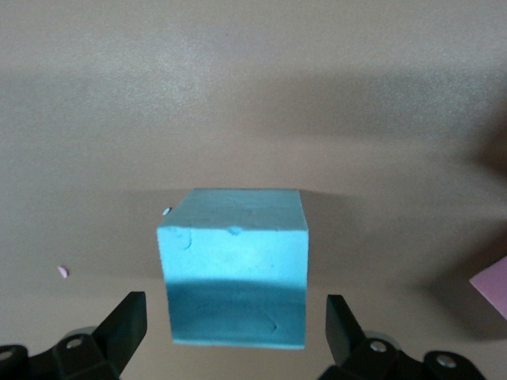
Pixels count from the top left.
### Camera's view: is leftward or rightward the way to push the light blue block at (233, 245) so it ends up touching the pale pink block at (489, 281)?
Rightward

### Which way should the camera pan to bring the pale pink block at (489, 281) to the centre of the view, left or right?
Right

